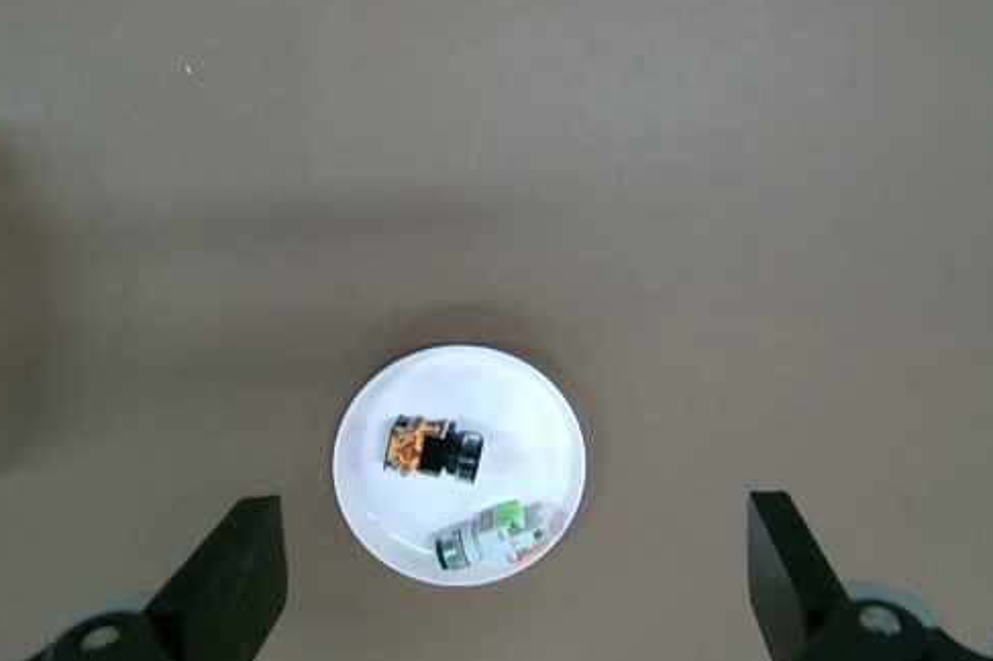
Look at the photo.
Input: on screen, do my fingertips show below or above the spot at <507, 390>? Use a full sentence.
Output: In the image, the fingertips are below the spot at <507, 390>.
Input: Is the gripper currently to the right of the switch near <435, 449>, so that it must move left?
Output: yes
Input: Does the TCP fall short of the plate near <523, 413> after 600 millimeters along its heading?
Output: no
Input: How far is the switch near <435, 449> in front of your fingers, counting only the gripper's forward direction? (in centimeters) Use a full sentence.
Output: Along where the gripper points, the separation between its tips and the switch near <435, 449> is 38.2 centimeters.
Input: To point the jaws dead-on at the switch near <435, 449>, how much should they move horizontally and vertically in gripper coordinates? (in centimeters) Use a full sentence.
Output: The alignment correction needed for the switch near <435, 449> in the tool frame is 7.9 centimeters left and 14.7 centimeters down.
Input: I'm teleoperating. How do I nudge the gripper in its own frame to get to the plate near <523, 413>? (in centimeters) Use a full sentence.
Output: Measured from the fingertips in the end effector's frame, the plate near <523, 413> lies 1.9 centimeters left, 13.1 centimeters down and 41.1 centimeters forward.
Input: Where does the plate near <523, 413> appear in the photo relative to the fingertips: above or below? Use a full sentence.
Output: The plate near <523, 413> appears above the fingertips in the photo.
